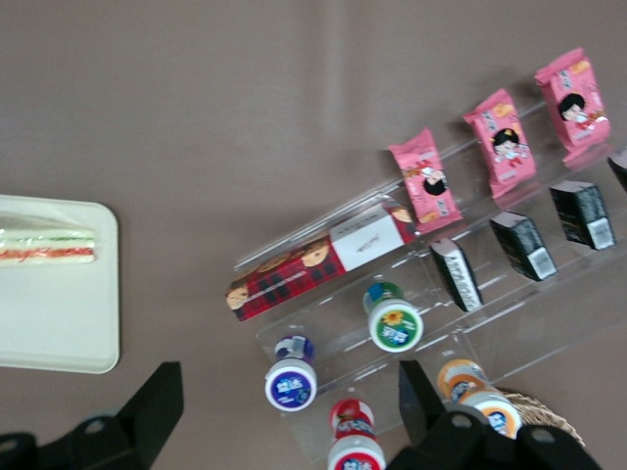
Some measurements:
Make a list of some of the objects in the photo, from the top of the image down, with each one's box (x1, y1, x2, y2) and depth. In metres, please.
pink snack packet: [535, 48, 610, 163], 0.446 m
pink snack packet: [464, 89, 537, 199], 0.455 m
clear acrylic display stand: [240, 105, 627, 463], 0.531 m
pink snack packet: [389, 128, 462, 234], 0.476 m
small black box: [550, 181, 615, 250], 0.398 m
white tray: [0, 195, 120, 373], 0.576 m
red plaid cookie box: [225, 200, 416, 321], 0.433 m
small black box: [490, 212, 557, 281], 0.401 m
small black box: [429, 238, 483, 312], 0.408 m
white plastic bottle: [362, 282, 424, 352], 0.391 m
white plastic bottle: [265, 335, 317, 412], 0.405 m
white plastic bottle: [437, 358, 522, 439], 0.384 m
white plastic bottle: [327, 399, 386, 470], 0.355 m

